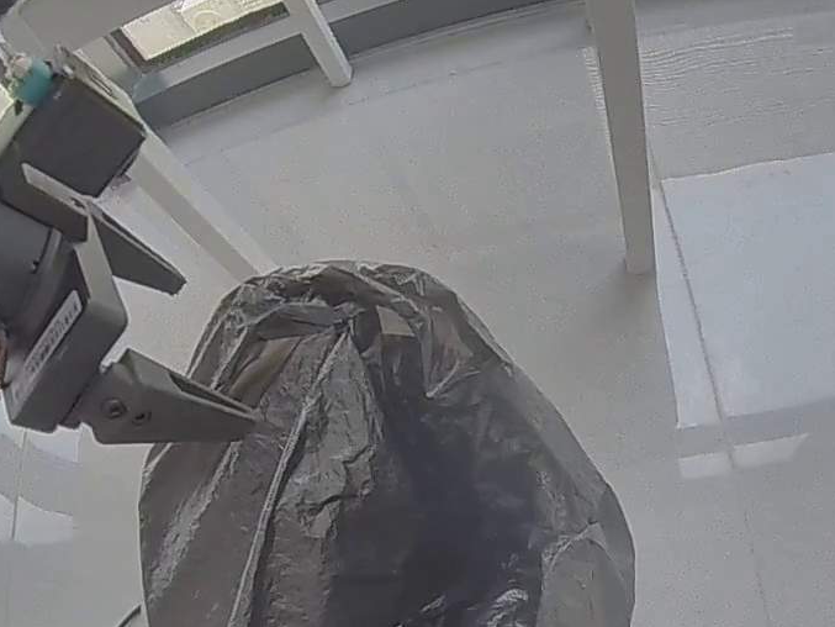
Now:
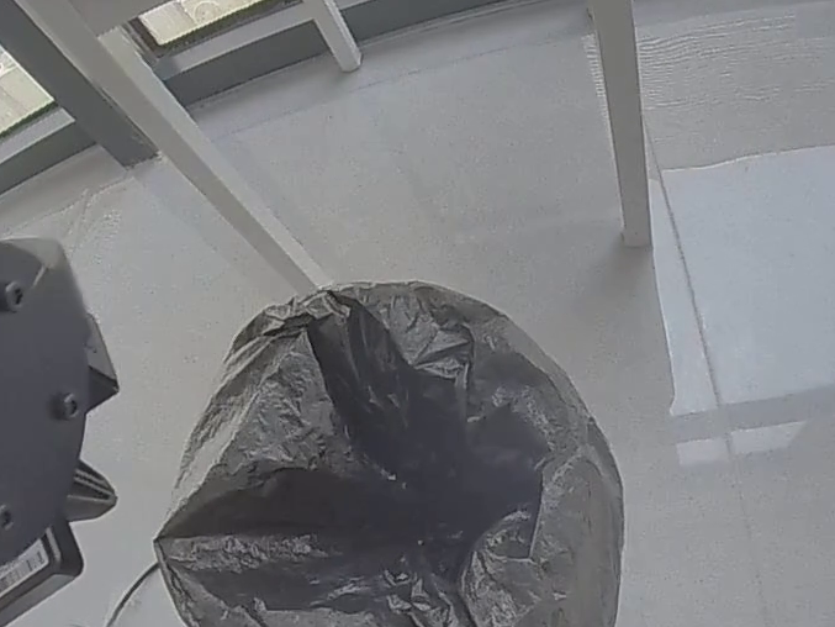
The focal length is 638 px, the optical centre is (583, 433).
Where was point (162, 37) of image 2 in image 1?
[146, 51]
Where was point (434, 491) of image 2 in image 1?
[420, 550]
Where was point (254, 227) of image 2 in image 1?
[235, 252]
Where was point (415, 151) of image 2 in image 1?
[406, 168]
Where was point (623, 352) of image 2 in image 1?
[625, 382]
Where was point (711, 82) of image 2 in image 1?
[714, 94]
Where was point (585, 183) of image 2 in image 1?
[584, 201]
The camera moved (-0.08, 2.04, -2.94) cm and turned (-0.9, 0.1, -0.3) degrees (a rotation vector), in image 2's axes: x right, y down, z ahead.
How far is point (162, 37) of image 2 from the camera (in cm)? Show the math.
Match in image 1: (146, 51)
Lens distortion: too large to triangulate
Depth by eye ≈ 74.1 cm
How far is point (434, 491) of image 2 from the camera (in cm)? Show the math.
Match in image 1: (420, 550)
Lens distortion: small
Corrected for the turn = (420, 550) rotated by (0.9, -0.1, 0.3) degrees = (419, 539)
Shift in y = 539 − 491 = 48 px
Pixels from centre = 539 − 433 = 106 px
Depth = (focal length × move down − pixels from centre × move ahead) / shift = (638 × 2.04 − 106 × (-2.94)) / 48 = (1301.52 − (-311.64)) / 48 = 1613.16 / 48 = 33.6 cm
